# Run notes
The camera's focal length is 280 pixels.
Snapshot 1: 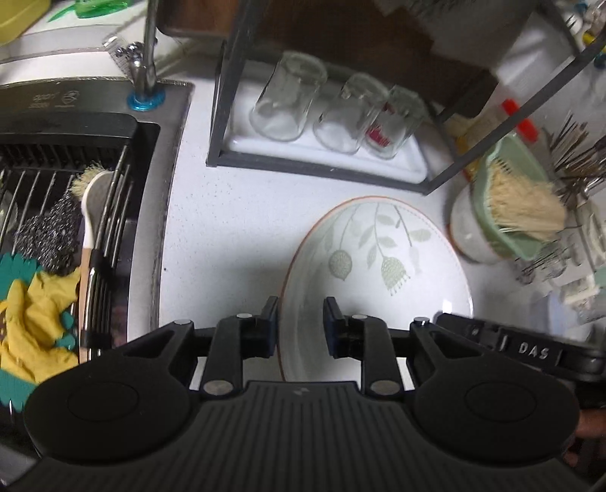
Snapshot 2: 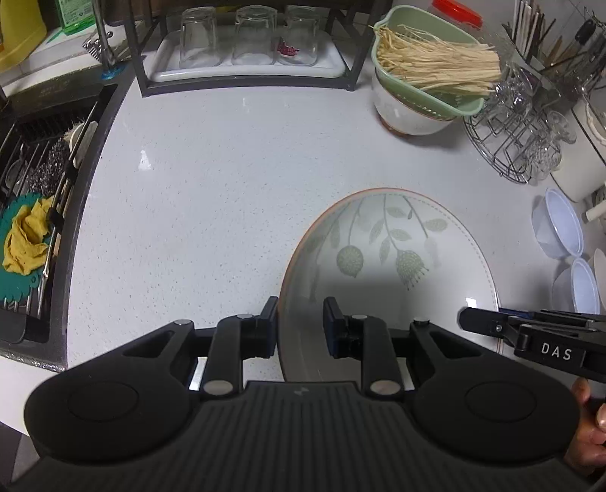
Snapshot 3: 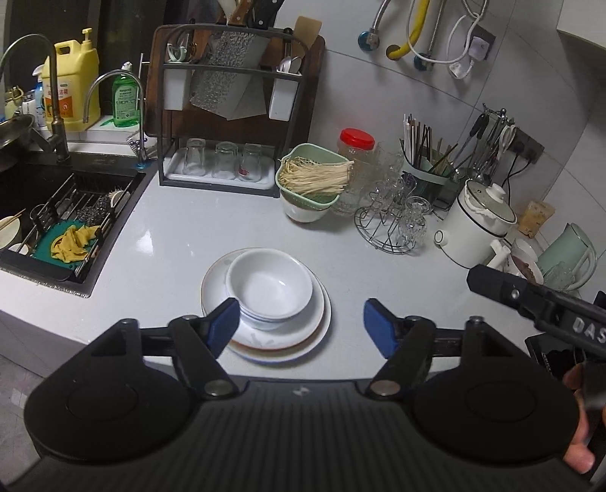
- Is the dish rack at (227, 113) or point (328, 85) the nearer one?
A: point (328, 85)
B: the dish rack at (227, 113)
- B: the dish rack at (227, 113)
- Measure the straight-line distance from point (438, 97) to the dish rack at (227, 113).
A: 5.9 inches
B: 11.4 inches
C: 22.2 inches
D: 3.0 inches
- C: 22.2 inches
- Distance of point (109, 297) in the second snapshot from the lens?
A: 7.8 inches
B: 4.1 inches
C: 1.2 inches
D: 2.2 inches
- A: 7.8 inches
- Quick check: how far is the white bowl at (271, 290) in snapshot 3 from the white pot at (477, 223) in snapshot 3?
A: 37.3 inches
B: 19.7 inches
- B: 19.7 inches
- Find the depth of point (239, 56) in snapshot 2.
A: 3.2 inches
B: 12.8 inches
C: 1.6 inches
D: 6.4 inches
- B: 12.8 inches
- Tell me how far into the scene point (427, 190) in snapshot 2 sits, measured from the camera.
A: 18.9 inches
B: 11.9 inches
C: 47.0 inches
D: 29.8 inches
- B: 11.9 inches
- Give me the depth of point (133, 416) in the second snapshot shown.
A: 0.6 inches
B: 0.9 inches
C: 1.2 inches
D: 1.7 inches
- D: 1.7 inches
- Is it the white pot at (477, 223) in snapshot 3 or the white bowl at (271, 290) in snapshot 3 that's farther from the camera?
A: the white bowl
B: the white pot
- B: the white pot
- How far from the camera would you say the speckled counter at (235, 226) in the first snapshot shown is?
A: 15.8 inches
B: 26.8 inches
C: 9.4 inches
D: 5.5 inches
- C: 9.4 inches
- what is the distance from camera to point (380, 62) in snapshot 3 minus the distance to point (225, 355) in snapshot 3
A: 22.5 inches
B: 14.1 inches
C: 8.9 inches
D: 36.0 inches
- C: 8.9 inches
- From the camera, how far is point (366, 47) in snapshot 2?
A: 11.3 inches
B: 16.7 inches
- A: 11.3 inches
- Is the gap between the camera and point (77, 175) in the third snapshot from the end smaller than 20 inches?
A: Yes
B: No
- A: Yes
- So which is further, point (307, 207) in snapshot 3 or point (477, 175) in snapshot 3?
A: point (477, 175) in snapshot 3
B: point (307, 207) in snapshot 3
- A: point (477, 175) in snapshot 3
